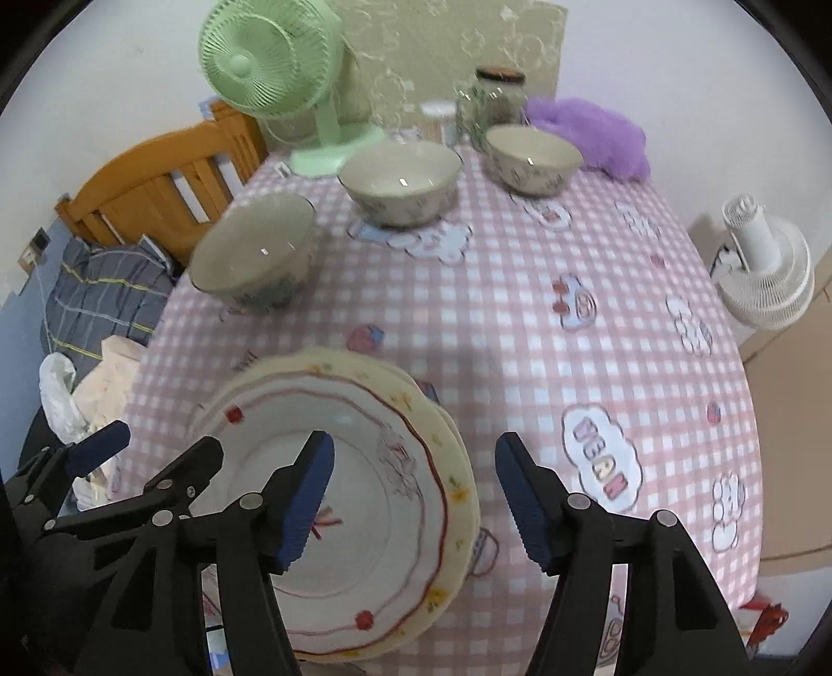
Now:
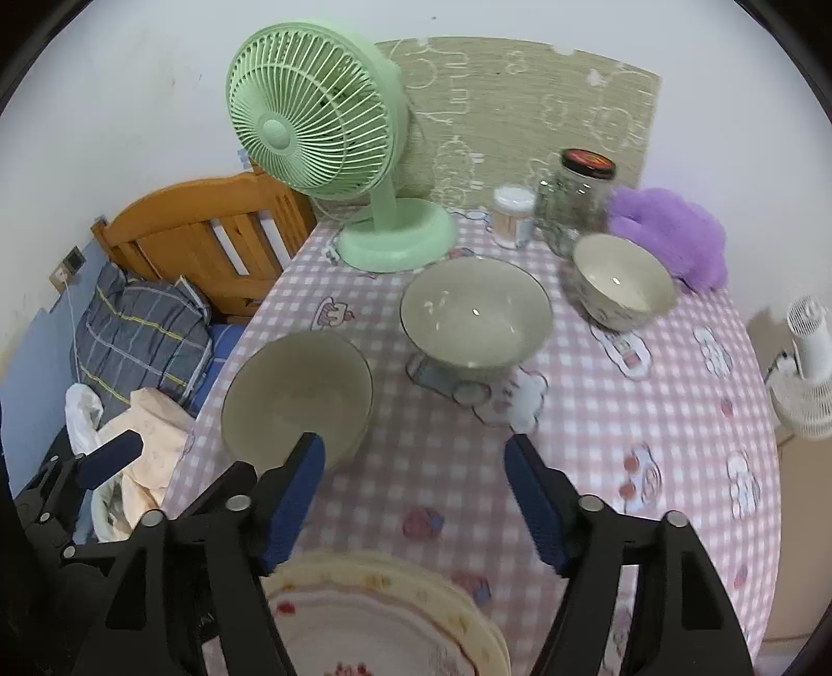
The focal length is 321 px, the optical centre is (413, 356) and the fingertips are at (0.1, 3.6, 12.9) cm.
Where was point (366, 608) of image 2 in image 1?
[310, 391]
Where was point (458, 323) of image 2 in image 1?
[390, 184]
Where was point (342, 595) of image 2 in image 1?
[286, 381]
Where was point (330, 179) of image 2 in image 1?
[282, 97]
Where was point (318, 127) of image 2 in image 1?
[274, 56]
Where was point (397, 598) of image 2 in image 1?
[339, 377]
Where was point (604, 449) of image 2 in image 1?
[531, 275]
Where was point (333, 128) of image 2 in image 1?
[285, 55]
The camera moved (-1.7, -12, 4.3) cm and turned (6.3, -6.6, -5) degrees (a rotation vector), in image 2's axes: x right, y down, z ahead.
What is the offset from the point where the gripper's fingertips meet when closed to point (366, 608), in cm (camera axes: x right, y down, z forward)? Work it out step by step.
Same point in image 1: (310, 391)
Lens distortion: too large to triangulate
Estimated depth ≈ 15.6 cm
Right of the camera ≈ -3.0 cm
Down from the camera ≈ 16.0 cm
Offset = (right, down, depth) - fingertips = (-3.0, 16.0, 15.6) - (0.1, 3.6, 12.9) = (-3.1, 12.4, 2.7) cm
If I closed now, would that point be between the fingertips? no
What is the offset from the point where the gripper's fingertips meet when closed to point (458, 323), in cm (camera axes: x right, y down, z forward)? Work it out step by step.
Same point in image 1: (390, 184)
Lens distortion: too large to triangulate
Estimated depth ≈ 30.3 cm
Right of the camera = (x - centre x) × depth / focal length = (458 - 413) × 30.3 / 321 = 4.2 cm
Down from the camera = (y - centre y) × depth / focal length = (323 - 356) × 30.3 / 321 = -3.1 cm
Offset = (right, down, depth) - fingertips = (4.2, -3.1, 30.3) - (0.1, 3.6, 12.9) = (4.1, -6.7, 17.4) cm
If I closed now, would that point be between the fingertips? no
